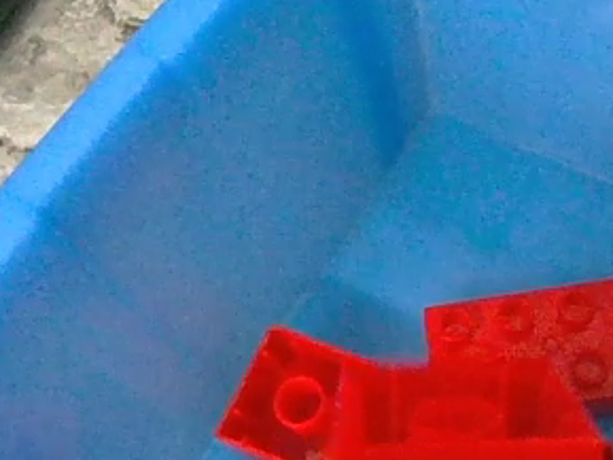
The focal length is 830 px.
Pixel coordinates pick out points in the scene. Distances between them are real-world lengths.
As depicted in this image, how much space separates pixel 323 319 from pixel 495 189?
0.211 ft

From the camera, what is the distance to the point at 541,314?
211 mm

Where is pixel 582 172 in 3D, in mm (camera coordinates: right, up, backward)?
(82, 17, -237)

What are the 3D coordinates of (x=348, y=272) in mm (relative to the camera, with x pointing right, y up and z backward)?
(13, -13, -249)

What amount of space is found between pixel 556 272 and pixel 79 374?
0.131 m

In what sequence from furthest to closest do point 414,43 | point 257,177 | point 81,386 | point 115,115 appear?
1. point 414,43
2. point 257,177
3. point 81,386
4. point 115,115

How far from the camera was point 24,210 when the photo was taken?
149 mm

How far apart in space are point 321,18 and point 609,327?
106 millimetres

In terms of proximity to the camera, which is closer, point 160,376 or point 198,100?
point 198,100

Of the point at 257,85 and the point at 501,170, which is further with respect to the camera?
the point at 501,170

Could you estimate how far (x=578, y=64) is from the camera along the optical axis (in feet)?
0.660

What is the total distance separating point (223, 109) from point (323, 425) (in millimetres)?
83

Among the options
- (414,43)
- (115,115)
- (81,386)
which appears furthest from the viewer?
(414,43)

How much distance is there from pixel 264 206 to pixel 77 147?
2.45 inches

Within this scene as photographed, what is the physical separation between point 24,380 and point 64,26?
19.9 cm

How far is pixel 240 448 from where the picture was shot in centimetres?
21.0

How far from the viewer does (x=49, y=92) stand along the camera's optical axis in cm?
31.4

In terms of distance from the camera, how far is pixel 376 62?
224mm

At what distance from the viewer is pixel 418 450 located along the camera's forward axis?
0.298 ft

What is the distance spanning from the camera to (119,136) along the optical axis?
0.156 meters

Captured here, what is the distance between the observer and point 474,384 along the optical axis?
106mm

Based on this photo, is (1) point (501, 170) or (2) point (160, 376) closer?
(2) point (160, 376)

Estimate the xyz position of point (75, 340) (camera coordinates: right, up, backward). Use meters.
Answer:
(-0.044, -0.021, -0.169)
